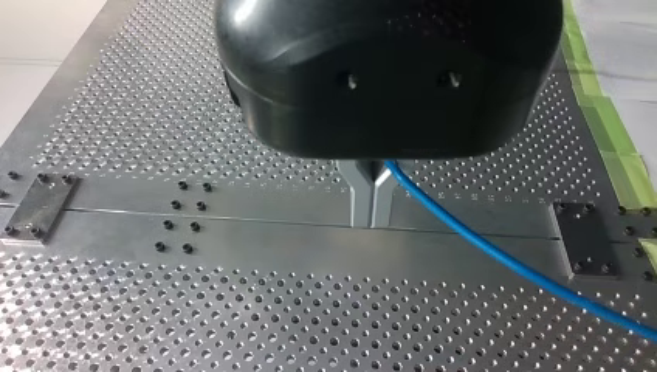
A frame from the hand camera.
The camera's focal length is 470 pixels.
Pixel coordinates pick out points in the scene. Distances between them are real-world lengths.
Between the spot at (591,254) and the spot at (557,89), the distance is 11.9 inches.
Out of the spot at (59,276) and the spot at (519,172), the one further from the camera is the spot at (519,172).
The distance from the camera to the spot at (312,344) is 17.8 inches.
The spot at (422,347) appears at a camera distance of 17.8 inches.
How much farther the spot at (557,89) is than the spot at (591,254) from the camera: 7.6 inches.
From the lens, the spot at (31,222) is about 21.0 inches away.
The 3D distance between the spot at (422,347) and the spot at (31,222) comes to 17.7 inches.
